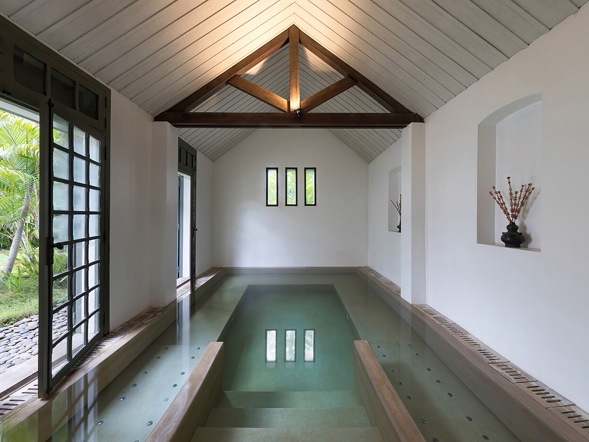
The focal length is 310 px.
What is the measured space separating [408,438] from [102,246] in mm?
2929

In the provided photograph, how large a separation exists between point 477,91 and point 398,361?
280cm

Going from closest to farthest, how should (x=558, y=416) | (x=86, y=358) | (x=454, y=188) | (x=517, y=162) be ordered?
1. (x=558, y=416)
2. (x=86, y=358)
3. (x=517, y=162)
4. (x=454, y=188)

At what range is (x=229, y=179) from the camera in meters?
8.03

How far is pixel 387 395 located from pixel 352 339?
6.02 ft

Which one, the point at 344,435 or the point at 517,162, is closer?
the point at 344,435

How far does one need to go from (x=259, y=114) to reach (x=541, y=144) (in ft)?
10.2

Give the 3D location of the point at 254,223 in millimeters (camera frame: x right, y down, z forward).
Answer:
(-1044, 74, 8064)

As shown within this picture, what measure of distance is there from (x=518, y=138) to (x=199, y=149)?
5.48m

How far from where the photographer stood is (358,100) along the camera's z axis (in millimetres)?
5207

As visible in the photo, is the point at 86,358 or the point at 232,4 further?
the point at 232,4

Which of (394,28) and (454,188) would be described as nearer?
(394,28)

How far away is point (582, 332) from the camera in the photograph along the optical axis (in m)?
2.09

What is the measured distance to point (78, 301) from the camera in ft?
8.54

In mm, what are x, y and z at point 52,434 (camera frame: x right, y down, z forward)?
(-1514, 1335, 1885)

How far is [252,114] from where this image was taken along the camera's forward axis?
4.31 meters

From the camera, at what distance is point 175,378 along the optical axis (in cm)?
257

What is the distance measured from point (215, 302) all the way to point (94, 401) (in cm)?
275

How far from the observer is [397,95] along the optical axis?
4.34 meters

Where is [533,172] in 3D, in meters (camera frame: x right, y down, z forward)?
(2.10, -0.43, 2.84)

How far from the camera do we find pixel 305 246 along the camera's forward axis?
8.11m

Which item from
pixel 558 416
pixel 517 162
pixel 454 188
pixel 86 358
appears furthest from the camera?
pixel 454 188

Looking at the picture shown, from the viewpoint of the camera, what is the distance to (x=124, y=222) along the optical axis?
3484mm
